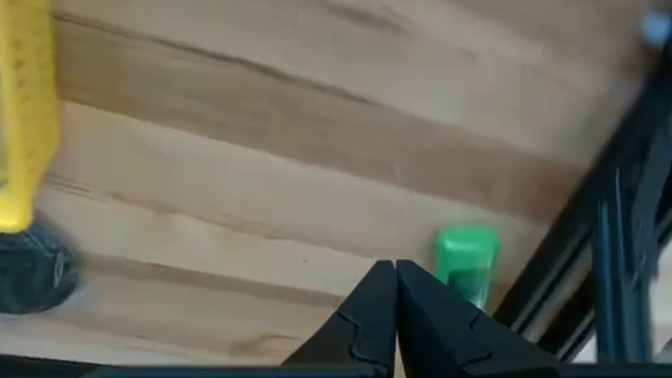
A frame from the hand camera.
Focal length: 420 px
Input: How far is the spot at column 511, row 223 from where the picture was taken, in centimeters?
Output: I'd estimate 27.7 centimeters.
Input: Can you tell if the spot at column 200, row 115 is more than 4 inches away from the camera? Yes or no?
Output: Yes
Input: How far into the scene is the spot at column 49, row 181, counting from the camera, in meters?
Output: Its depth is about 0.224 meters.
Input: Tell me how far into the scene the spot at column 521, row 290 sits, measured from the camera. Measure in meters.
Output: About 0.293 meters.
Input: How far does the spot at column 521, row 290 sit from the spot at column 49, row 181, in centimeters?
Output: approx 30.2 centimeters
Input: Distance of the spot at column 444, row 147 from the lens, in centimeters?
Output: About 24.3 centimeters from the camera.
